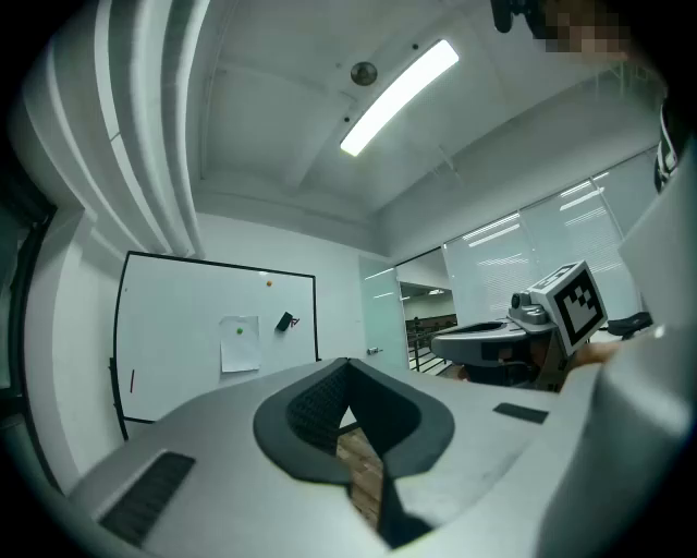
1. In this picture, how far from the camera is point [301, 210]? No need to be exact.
Approximately 234cm.
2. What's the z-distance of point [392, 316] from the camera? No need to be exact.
Roughly 268cm.
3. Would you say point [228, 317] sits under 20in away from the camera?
No
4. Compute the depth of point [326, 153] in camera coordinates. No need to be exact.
Close to 190cm.
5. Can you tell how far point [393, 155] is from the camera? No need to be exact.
Roughly 200cm.
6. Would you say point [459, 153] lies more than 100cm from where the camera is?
Yes
